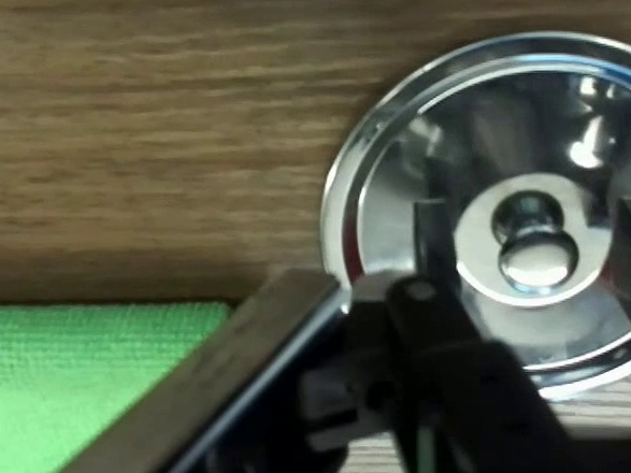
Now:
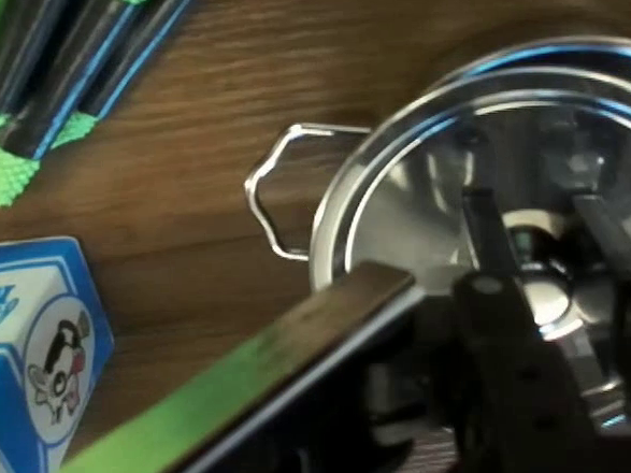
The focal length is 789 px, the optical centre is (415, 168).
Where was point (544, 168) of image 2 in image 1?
moved
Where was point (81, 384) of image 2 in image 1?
out of view
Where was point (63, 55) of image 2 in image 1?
out of view
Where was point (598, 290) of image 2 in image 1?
on the gripper
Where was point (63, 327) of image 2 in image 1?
out of view
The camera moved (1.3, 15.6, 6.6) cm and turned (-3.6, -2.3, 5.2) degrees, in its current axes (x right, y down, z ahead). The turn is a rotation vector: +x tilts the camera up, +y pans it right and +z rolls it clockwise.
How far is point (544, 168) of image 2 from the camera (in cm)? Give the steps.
Match in image 1: it moved, so can't triangulate
Depth by eye: about 16.9 cm
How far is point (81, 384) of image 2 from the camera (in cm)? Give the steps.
Match in image 1: out of view, so can't triangulate
Depth by eye: about 20.8 cm
